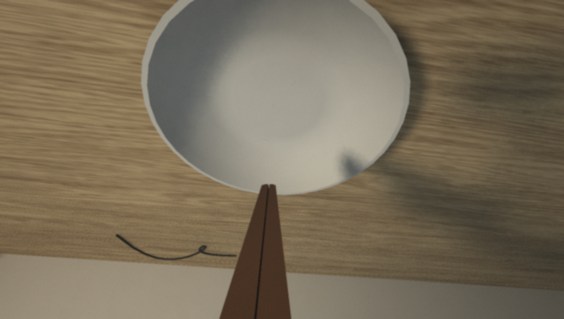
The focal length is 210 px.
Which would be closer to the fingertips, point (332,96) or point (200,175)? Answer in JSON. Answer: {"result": "point (332,96)"}
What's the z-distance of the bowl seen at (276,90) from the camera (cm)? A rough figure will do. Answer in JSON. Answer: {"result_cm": 15}
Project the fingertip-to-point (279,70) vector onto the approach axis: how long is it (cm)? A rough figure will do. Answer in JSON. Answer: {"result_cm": 8}
